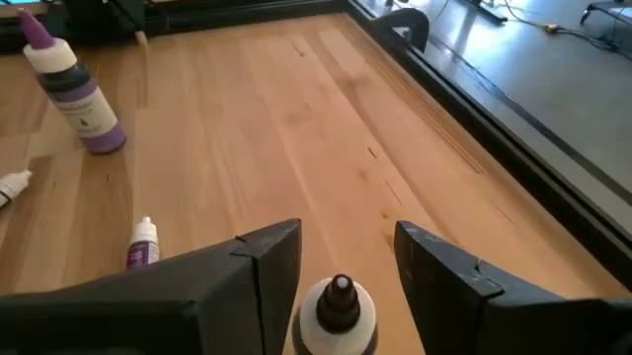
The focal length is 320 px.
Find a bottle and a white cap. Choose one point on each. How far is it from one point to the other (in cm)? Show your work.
Bottle: at (66, 82), depth ~ 24.5 cm
White cap: at (14, 181), depth ~ 25.6 cm
Difference across the image ~ 9.2 cm
Depth difference = 25.6 - 24.5 = 1.1 cm
Total distance = sqrt(difference across the image**2 + depth difference**2) = sqrt(9.2**2 + 1.1**2) = 9.3 cm
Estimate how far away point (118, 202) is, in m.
0.26
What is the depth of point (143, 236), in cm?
22.1
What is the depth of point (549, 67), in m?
2.21
